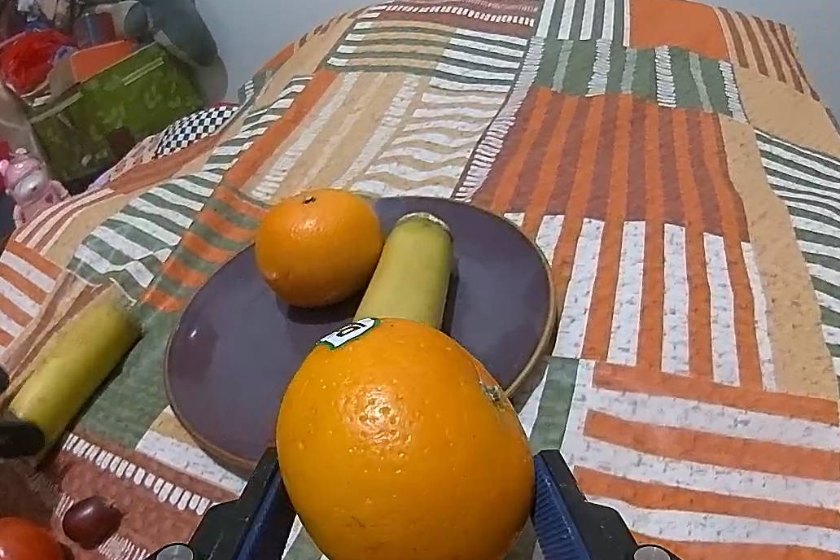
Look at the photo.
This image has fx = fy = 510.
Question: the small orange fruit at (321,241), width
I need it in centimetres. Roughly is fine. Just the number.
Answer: 6

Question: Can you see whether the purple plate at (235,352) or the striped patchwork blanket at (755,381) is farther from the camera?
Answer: purple plate

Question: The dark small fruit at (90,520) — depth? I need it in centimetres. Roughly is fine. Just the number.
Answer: 18

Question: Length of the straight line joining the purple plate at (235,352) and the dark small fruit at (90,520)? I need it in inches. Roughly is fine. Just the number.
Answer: 4

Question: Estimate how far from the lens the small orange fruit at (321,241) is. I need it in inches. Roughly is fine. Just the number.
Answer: 9

